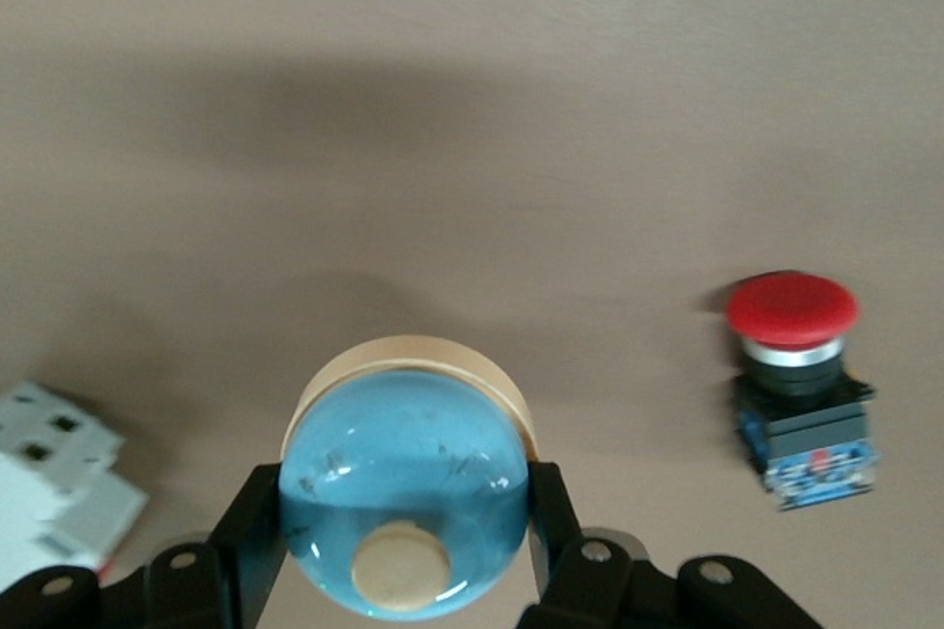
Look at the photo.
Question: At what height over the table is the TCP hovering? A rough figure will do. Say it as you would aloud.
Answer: Seven centimetres.

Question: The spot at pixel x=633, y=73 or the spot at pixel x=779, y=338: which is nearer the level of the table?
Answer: The spot at pixel x=633, y=73.

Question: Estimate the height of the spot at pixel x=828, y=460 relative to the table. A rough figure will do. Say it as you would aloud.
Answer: Three centimetres.

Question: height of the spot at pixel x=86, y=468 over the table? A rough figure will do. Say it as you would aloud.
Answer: Two centimetres.

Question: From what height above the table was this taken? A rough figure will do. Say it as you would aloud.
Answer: Twenty-one centimetres.

